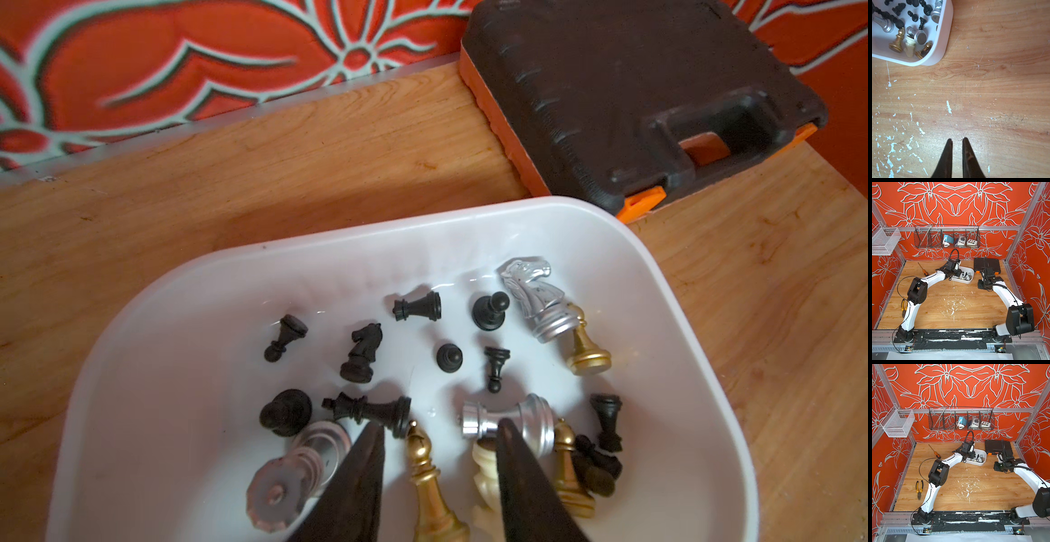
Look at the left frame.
The along-axis distance from the fingertips to the gold bishop at [425, 473] works out to three centimetres.
Getting the TCP in line with the gold bishop at [425, 473] takes one centimetre to the left and seven centimetres down.
